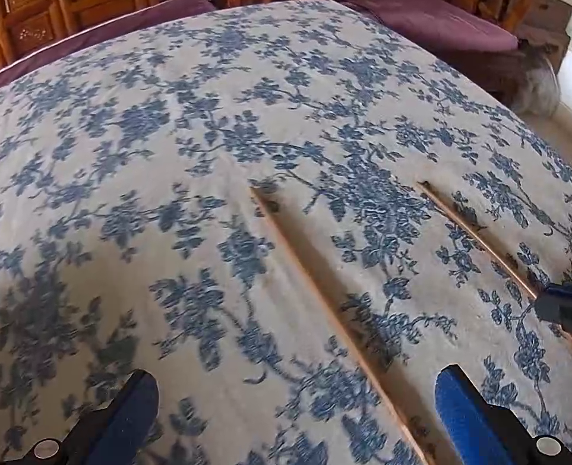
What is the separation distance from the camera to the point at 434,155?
0.889 ft

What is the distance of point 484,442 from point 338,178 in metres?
0.200

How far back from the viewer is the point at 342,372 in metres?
0.166

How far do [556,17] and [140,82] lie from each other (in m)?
1.562

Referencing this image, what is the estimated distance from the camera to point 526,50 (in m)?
1.086

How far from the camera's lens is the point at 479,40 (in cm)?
77.2

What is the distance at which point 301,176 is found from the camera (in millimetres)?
250

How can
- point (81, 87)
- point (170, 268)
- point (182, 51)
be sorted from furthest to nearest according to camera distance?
point (182, 51) → point (81, 87) → point (170, 268)

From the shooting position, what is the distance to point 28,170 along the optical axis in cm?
26.7

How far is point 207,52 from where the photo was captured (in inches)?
15.37

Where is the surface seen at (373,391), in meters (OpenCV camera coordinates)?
(0.042, 0.075, 0.159)

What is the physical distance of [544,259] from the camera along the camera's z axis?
8.17 inches

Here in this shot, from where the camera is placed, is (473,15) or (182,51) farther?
(473,15)

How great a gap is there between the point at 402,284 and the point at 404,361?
4.5cm

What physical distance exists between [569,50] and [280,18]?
152.1cm

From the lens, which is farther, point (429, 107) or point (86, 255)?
point (429, 107)

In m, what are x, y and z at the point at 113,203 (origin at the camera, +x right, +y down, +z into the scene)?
(-0.120, -0.022, 0.236)

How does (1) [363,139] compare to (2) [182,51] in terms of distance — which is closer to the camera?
(1) [363,139]

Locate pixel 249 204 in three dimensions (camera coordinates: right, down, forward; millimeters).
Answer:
(-24, -18, 233)

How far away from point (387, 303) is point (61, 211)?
0.232 meters

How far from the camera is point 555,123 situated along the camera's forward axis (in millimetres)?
1326

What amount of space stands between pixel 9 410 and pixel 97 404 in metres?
0.062

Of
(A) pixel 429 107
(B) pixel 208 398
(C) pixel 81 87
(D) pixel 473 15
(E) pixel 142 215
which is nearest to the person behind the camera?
(B) pixel 208 398
